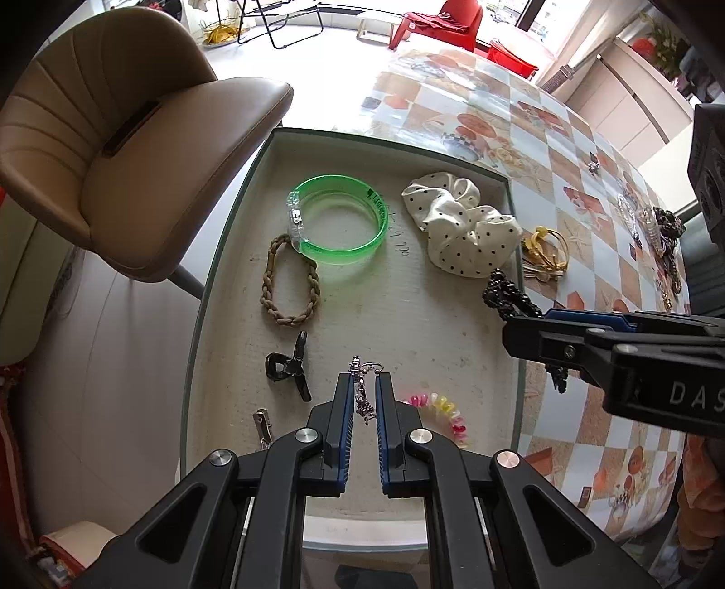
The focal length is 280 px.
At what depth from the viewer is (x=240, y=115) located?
381 millimetres

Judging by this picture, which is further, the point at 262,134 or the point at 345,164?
the point at 262,134

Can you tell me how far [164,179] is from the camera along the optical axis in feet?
1.080

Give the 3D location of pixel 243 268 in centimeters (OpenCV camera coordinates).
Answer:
(-8.7, -3.0, 18.4)

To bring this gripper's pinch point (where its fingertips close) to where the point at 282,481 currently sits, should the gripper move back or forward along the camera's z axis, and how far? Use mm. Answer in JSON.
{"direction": "back", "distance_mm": 71}

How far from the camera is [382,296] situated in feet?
0.642

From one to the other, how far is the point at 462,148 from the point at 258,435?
327 millimetres

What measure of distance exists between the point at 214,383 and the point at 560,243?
1.123 ft

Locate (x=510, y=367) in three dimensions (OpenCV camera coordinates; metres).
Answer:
(0.104, 0.041, 0.179)

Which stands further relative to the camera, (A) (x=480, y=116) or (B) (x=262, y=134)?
(B) (x=262, y=134)

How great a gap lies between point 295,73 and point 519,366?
5.104 feet

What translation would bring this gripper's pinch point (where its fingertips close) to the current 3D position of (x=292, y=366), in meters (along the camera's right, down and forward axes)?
(-0.043, -0.001, 0.030)

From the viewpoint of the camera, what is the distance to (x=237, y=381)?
0.549 feet

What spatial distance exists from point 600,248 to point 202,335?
420 mm

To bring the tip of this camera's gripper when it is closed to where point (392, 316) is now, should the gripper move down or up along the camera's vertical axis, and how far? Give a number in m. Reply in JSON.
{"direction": "up", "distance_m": 0.031}

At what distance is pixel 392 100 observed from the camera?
261mm

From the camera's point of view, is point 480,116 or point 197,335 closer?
point 197,335

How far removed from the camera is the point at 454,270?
204 mm

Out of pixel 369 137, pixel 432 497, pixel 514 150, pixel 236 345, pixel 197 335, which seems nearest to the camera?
pixel 432 497

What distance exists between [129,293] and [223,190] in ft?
2.118

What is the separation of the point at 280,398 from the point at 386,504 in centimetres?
10.6

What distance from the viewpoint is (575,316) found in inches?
4.95

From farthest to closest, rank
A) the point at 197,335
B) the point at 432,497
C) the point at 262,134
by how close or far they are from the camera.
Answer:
the point at 262,134 → the point at 197,335 → the point at 432,497

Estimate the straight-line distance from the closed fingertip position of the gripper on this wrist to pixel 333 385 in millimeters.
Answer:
53

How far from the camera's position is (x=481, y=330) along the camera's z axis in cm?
20.1

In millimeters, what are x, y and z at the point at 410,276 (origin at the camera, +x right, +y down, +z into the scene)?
(33, -25, 202)

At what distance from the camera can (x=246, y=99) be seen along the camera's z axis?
39.2 centimetres
